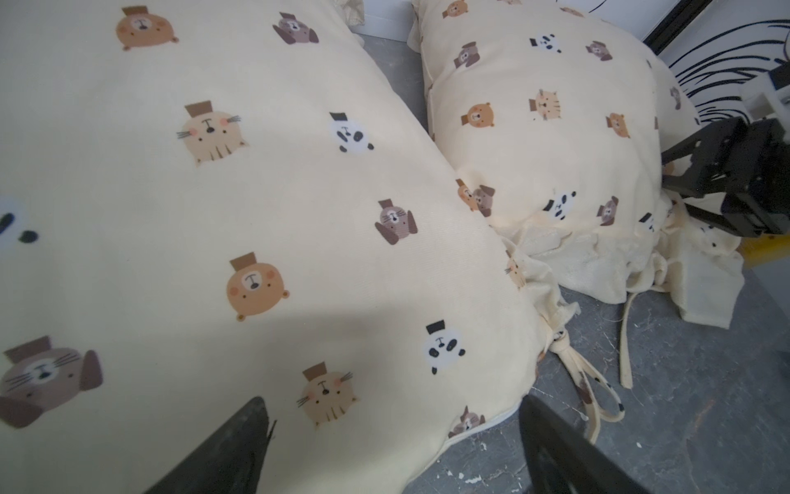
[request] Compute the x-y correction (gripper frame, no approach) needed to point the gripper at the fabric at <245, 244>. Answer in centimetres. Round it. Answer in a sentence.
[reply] In the gripper frame, pointing the fingers straight at the fabric at <245, 244> calls for a shift of 8 centimetres to the left and 2 centimetres up.
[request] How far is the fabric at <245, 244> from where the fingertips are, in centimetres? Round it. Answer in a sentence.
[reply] Measured from the fingertips, the fabric at <245, 244> is 11 centimetres away.
